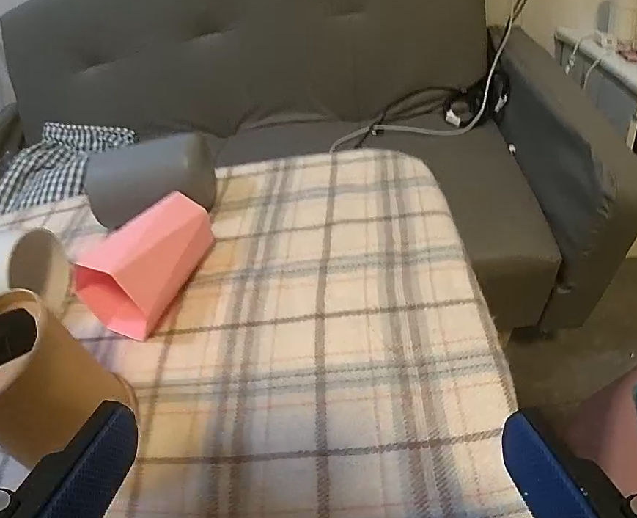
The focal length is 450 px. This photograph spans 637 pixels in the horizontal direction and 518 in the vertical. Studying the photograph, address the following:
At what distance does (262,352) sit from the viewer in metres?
0.265

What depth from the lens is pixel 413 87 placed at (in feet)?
2.936

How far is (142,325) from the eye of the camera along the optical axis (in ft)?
0.950

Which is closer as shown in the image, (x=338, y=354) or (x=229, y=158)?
(x=338, y=354)

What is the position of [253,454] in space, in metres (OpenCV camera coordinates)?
(-0.034, 0.100, 0.215)

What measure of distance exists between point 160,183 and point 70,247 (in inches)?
4.74

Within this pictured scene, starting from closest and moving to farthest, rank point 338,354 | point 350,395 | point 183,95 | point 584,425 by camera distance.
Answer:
point 350,395 < point 338,354 < point 584,425 < point 183,95

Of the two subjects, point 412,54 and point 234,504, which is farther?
point 412,54

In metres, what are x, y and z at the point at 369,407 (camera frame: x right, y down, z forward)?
(0.027, 0.078, 0.228)

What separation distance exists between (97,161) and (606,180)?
57.1 centimetres

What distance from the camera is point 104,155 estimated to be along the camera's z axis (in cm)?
35.4

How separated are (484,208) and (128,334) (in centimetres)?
56.0

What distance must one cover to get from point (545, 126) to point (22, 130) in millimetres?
1235

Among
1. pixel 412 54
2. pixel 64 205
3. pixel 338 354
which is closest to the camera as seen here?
pixel 338 354

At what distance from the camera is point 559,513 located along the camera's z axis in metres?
0.071

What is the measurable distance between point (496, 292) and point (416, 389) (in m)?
0.461

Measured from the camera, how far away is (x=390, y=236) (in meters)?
0.328

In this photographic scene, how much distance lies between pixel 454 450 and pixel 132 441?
0.528 feet

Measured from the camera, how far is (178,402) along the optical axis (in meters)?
0.244

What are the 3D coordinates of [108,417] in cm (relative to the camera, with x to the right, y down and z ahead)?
(-4.9, 3.6, 9.2)

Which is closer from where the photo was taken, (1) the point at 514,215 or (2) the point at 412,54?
(1) the point at 514,215

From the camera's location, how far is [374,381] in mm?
241

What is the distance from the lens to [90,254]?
0.263 metres
